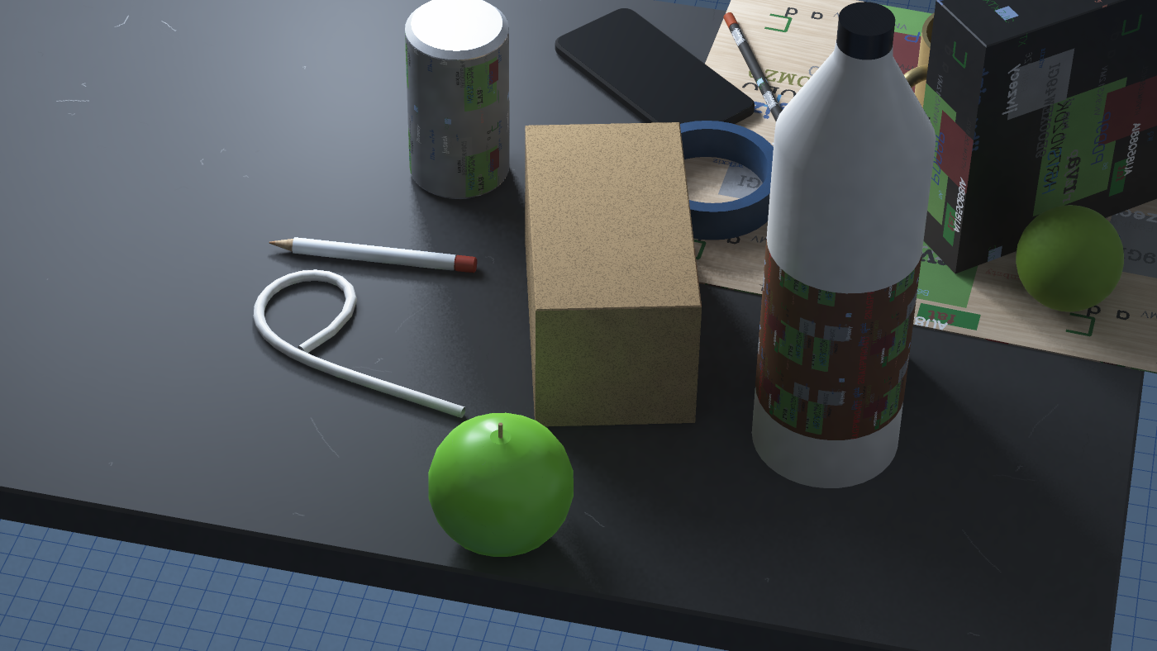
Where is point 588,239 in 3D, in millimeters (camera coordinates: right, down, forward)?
(6, -51, 1715)

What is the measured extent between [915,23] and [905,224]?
49.1 cm

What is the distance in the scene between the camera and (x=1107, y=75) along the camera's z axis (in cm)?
179.2

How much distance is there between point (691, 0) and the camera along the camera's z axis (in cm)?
364.8

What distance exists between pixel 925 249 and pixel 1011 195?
0.072 metres

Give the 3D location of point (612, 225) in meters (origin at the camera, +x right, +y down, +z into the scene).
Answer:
(0.021, -0.060, 1.725)

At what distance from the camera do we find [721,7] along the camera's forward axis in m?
3.637

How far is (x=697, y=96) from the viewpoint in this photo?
196.0cm

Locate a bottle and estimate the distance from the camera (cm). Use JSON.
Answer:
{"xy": [842, 261], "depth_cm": 158.1}

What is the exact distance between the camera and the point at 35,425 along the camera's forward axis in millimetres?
1732

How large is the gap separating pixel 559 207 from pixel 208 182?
28.5 centimetres

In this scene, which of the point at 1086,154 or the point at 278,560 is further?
the point at 1086,154

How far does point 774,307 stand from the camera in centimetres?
163.5

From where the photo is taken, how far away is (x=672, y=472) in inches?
67.31

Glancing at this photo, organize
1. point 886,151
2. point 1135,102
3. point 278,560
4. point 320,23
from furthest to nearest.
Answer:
point 320,23 → point 1135,102 → point 278,560 → point 886,151

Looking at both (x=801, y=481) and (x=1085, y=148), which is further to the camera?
(x=1085, y=148)

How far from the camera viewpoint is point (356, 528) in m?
1.673

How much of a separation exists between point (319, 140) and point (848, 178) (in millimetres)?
505
